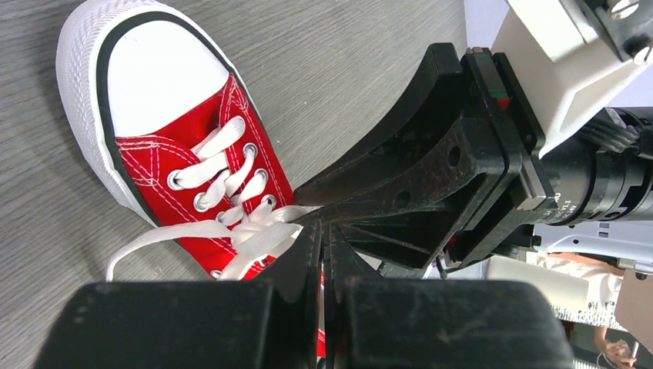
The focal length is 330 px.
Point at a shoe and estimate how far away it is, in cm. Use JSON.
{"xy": [162, 113], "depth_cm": 14.3}
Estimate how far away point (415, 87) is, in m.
0.15
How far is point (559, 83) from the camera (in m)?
0.10
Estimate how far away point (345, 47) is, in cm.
31.4
